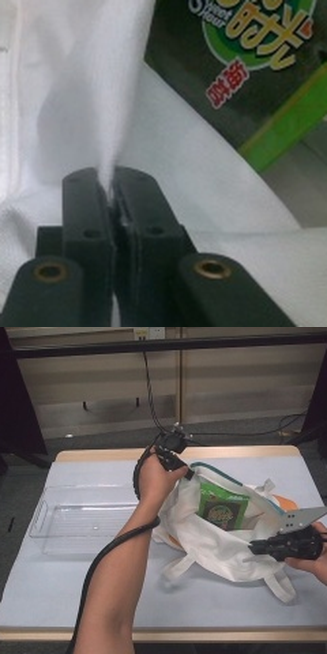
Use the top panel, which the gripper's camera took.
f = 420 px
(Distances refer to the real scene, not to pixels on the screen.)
Q: Any idea how far point (195, 259) is from point (172, 312)?
A: 0.5 inches
Q: Any idea how far point (193, 170) is from point (199, 324)?
A: 4.0 inches
Q: Any idea how far point (181, 67) is from point (180, 177)?
A: 2.3 inches
Q: Which of point (199, 324) and point (193, 170) is at the greater distance from the camera?
A: Point (193, 170)
Q: Tell me how far into the scene point (180, 177) sits, measured from the camera.
A: 6.3 inches
Q: Estimate the camera's range to point (28, 152).
A: 6.9 inches
